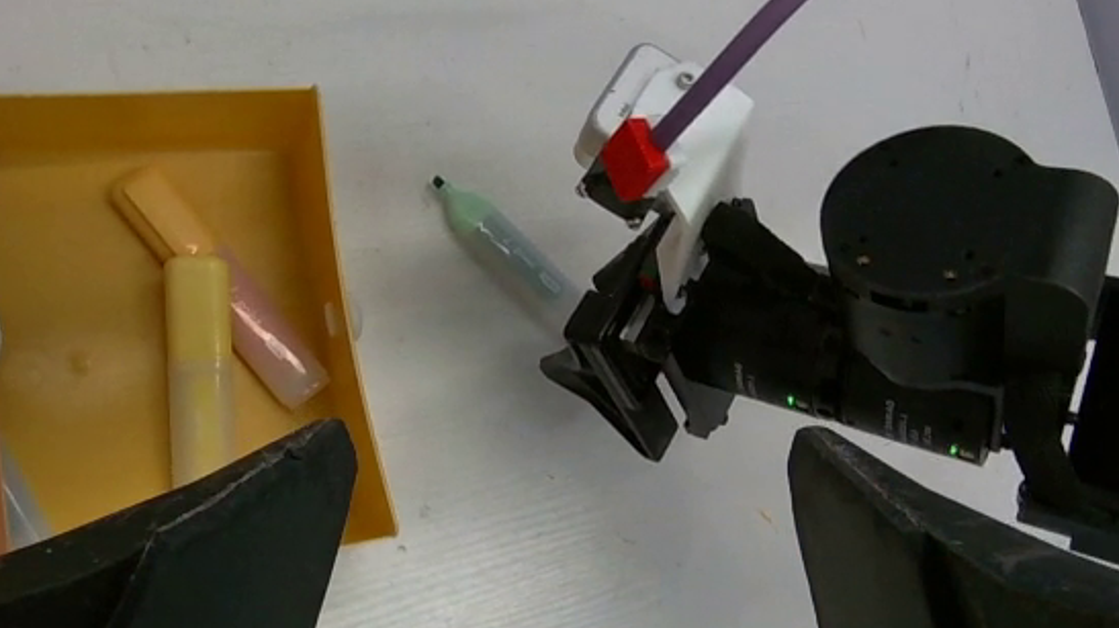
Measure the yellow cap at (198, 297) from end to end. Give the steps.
Physical size: about 4.2 cm
Endpoints: (198, 256), (198, 361)
Apparent size = 361 - 256 = 105 px
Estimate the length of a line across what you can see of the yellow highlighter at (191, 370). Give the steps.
Physical size: about 2.3 cm
Endpoints: (168, 371), (229, 369)
Apparent size = sqrt((229 - 168)^2 + (371 - 369)^2) = 61 px
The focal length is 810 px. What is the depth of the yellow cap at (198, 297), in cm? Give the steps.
Distance = focal length * physical size / apparent size = 810 * 4.2 / 105 = 32.4 cm
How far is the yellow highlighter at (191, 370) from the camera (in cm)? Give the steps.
Distance = focal length * physical size / apparent size = 810 * 2.3 / 61 = 30.5 cm
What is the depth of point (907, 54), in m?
0.57
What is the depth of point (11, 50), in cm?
33.0
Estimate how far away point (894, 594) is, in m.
0.10
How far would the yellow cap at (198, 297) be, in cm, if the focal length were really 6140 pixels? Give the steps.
Distance = focal length * physical size / apparent size = 6140 * 4.2 / 105 = 245.6 cm
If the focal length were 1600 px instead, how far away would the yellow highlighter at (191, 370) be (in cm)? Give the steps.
Distance = focal length * physical size / apparent size = 1600 * 2.3 / 61 = 60.3 cm
